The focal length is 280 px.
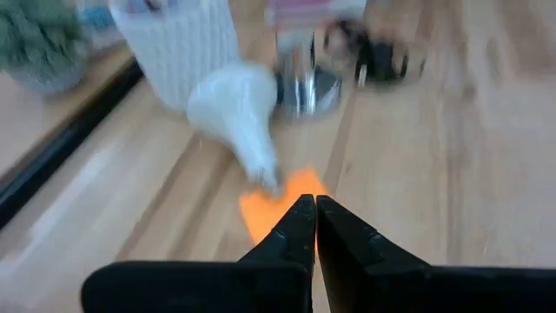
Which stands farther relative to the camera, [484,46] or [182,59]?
[484,46]

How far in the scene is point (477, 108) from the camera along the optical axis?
0.296 metres

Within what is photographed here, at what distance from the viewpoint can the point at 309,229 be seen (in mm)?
74

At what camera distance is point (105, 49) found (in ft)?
1.639

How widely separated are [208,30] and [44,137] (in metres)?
0.281

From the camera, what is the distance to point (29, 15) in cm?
35.3

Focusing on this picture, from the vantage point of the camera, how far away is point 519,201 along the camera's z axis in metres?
0.229

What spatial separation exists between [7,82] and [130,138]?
0.340 meters

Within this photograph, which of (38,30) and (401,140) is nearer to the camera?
(401,140)

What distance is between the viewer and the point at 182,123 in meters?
0.347

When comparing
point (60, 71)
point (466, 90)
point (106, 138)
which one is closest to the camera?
point (466, 90)

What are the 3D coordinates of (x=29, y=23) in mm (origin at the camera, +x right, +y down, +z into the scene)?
(-318, -172, 353)

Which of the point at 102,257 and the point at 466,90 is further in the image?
the point at 466,90

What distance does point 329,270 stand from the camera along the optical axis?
80 millimetres

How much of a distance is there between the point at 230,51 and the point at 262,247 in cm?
30.1

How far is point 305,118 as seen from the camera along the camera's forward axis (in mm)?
322

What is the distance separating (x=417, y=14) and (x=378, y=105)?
212mm

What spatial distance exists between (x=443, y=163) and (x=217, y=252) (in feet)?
0.722

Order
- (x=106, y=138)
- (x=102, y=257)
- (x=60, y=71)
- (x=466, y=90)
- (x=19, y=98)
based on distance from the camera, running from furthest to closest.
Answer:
1. (x=19, y=98)
2. (x=60, y=71)
3. (x=106, y=138)
4. (x=466, y=90)
5. (x=102, y=257)

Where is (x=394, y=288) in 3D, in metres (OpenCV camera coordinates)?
(0.017, 0.020, 0.043)

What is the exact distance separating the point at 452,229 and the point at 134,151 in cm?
33.3

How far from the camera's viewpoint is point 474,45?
35.9 cm

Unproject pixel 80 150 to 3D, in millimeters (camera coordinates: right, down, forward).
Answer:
(-247, -10, 344)
